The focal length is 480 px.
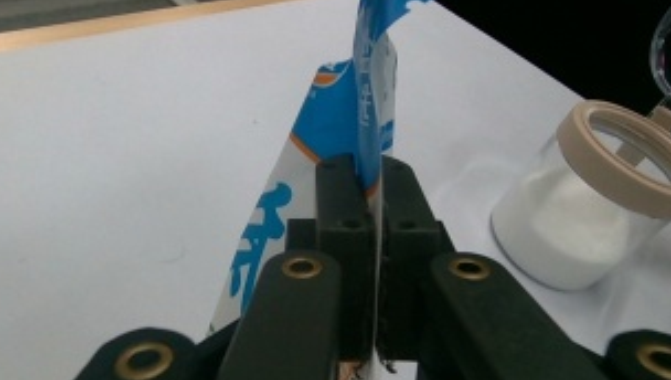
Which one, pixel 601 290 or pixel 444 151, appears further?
pixel 444 151

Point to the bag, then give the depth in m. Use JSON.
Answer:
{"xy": [367, 109], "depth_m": 0.104}

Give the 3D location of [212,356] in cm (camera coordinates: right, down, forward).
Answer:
(-1.7, 2.3, 6.5)

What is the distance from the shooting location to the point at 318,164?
0.390 ft

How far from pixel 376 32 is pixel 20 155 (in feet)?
0.763

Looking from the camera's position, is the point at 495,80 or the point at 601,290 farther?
the point at 495,80

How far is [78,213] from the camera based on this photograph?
239 mm

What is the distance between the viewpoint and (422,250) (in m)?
0.085

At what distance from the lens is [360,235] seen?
85mm

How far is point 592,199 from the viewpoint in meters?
0.259

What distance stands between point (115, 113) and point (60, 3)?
1.515 meters

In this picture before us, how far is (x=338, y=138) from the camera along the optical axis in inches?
5.02

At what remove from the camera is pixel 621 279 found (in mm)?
332

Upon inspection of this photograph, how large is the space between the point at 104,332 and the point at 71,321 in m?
0.015

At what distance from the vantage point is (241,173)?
293 millimetres

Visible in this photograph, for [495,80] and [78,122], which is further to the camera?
[495,80]

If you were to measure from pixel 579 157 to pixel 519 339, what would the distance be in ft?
0.736

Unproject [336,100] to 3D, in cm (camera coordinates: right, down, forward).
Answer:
(0.0, -2.3, 12.4)
